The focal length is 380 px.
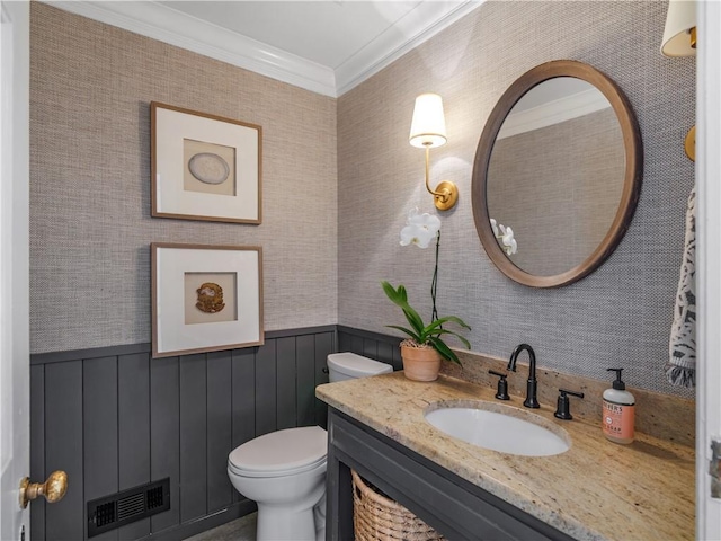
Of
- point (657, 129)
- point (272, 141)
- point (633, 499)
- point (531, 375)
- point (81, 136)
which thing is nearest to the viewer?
point (633, 499)

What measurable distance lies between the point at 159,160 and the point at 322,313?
1149 mm

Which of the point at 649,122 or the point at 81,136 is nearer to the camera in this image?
the point at 649,122

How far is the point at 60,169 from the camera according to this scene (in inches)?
61.0

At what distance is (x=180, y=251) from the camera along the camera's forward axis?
1790 millimetres

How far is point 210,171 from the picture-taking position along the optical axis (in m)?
1.88

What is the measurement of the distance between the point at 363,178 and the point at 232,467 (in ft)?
4.98

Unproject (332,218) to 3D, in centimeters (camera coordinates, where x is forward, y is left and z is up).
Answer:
(232, 17, 32)

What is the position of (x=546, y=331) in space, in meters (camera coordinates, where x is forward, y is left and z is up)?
(1.29, -0.63, -0.21)

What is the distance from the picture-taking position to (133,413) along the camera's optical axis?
5.54 ft

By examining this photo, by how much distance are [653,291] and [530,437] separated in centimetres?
55

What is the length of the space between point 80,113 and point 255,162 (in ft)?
2.43

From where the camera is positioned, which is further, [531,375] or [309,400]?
[309,400]

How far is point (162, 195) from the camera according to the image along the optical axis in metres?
1.75

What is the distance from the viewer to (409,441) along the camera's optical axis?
3.32 ft

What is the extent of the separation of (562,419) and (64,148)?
2076mm

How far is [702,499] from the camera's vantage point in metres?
0.46

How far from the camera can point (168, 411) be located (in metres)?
1.77

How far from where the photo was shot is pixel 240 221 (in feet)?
6.43

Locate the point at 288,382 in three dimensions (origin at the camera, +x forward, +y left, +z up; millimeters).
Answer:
(2129, 396, -620)

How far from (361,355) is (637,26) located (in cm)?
172

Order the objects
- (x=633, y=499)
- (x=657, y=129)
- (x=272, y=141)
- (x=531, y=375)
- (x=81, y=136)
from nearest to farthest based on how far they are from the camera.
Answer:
(x=633, y=499), (x=657, y=129), (x=531, y=375), (x=81, y=136), (x=272, y=141)
